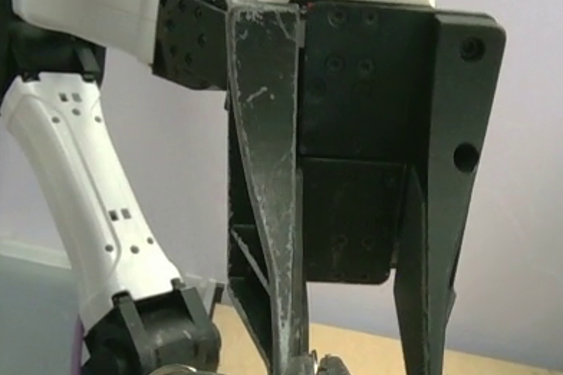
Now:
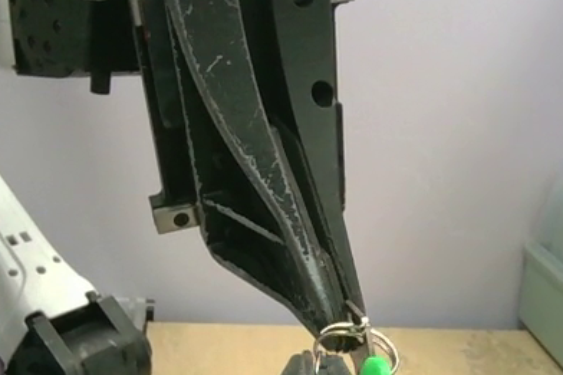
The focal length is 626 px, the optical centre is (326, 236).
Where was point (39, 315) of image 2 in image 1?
[126, 295]
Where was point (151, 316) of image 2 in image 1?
[219, 297]
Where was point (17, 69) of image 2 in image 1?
[154, 68]
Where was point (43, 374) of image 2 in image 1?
[119, 352]
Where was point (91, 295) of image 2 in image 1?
[175, 282]
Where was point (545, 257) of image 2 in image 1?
out of view
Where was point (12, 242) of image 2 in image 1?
[113, 217]
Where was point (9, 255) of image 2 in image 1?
[108, 229]
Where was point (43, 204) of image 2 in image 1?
[137, 174]
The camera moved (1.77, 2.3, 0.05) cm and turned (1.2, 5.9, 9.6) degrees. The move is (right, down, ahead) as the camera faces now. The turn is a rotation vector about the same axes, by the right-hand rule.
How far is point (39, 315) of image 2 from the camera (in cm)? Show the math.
In image 1: (126, 295)
Lens distortion: small
With the camera's turn undone = (126, 295) rotated by (-1.2, -5.9, -9.6) degrees = (66, 350)
Disparity in y = 350 - 315 = 35 px
Pixels from centre = 350 - 236 = 114 px
Depth = (focal length * move down - pixels from centre * move ahead) / disparity = (626 * 2.3 - 114 * 0.05) / 35 = (1439.8 - 5.7) / 35 = 1434.1 / 35 = 41.0 cm
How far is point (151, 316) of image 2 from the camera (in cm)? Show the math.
In image 1: (219, 297)
Lens distortion: small
With the camera's turn undone = (219, 297) rotated by (-1.2, -5.9, -9.6) degrees = (164, 335)
Disparity in y = 335 - 316 = 19 px
Pixels from centre = 335 - 236 = 99 px
Depth = (focal length * move down - pixels from centre * move ahead) / disparity = (626 * 2.3 - 99 * 0.05) / 19 = (1439.8 - 4.95) / 19 = 1434.85 / 19 = 75.5 cm
